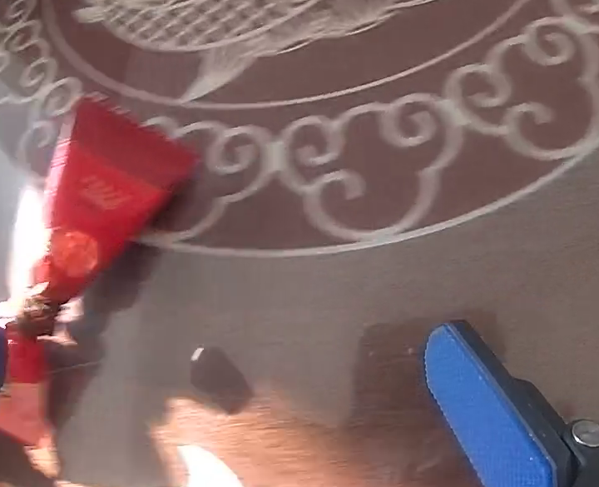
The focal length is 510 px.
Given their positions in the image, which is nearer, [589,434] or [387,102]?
[589,434]

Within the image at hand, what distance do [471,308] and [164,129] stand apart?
11.7 cm

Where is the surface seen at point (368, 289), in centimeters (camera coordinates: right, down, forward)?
(2.0, 1.3, 14.4)

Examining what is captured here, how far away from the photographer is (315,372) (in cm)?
14.2

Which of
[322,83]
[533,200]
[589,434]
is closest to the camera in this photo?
[589,434]

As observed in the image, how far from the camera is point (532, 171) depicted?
0.138 m

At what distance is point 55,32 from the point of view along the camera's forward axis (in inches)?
7.86

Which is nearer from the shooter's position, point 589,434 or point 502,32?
point 589,434

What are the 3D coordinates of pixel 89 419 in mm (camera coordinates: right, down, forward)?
(-67, 61, 154)

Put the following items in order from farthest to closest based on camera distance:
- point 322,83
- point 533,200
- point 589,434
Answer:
point 322,83 > point 533,200 > point 589,434

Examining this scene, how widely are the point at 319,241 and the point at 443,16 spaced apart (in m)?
0.085

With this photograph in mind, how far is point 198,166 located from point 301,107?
0.128 ft

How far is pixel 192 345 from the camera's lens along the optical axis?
152 mm

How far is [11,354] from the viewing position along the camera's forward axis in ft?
0.489

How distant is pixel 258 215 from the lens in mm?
156

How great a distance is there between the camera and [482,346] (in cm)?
10.5

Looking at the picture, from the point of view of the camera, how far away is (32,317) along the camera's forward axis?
146 millimetres

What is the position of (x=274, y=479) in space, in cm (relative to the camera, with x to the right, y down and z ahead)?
(-0.5, 6.8, 13.7)

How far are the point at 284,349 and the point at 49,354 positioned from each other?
85 millimetres

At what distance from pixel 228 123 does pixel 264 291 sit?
0.058 metres

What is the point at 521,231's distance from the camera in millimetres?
136

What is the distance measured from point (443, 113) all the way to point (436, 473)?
103 mm

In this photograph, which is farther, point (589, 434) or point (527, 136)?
point (527, 136)
